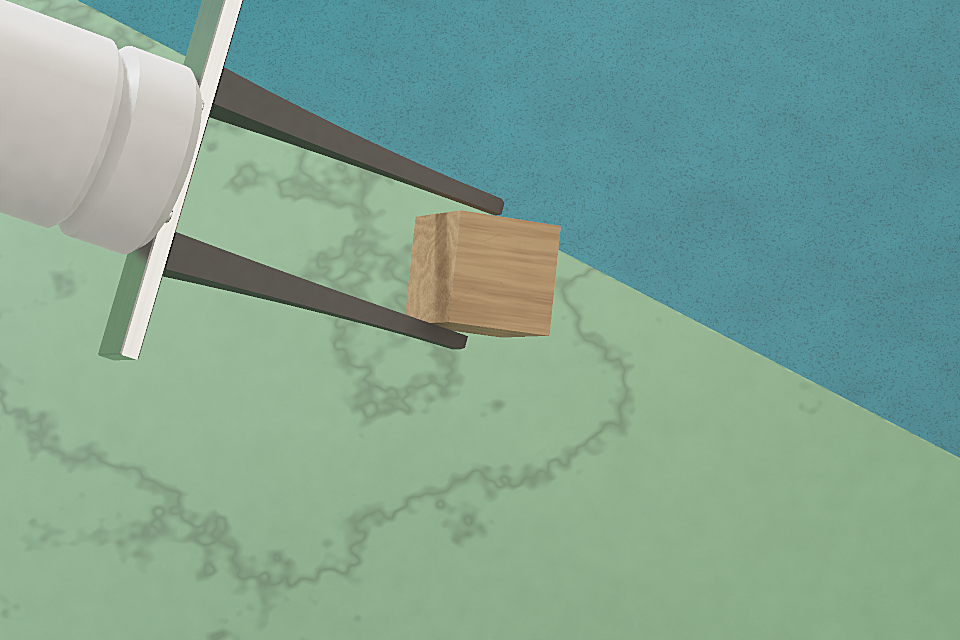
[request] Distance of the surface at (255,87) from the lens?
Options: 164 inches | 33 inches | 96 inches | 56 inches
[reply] 33 inches
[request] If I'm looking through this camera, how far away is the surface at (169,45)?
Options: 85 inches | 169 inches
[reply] 85 inches
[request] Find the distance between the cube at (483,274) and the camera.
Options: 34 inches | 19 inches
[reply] 34 inches
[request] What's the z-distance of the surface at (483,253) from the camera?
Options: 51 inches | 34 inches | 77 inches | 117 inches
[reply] 34 inches
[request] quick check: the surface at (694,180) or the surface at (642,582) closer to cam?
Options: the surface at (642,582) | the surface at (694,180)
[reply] the surface at (642,582)
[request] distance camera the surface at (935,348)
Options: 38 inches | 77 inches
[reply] 77 inches
